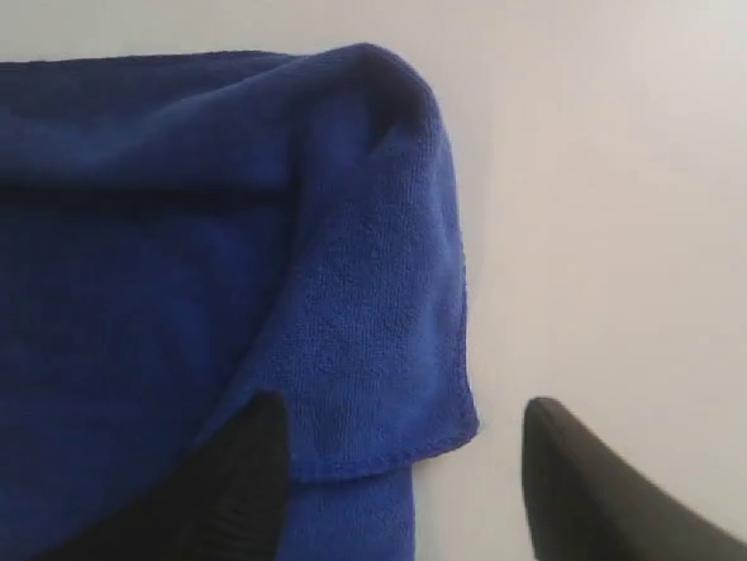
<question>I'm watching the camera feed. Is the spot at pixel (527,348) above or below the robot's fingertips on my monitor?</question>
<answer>above</answer>
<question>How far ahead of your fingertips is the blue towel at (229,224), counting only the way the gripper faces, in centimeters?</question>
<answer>10.3 cm</answer>
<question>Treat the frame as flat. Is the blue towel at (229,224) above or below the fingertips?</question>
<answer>above</answer>
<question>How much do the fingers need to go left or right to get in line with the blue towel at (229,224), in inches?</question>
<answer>left: 2.2 in</answer>
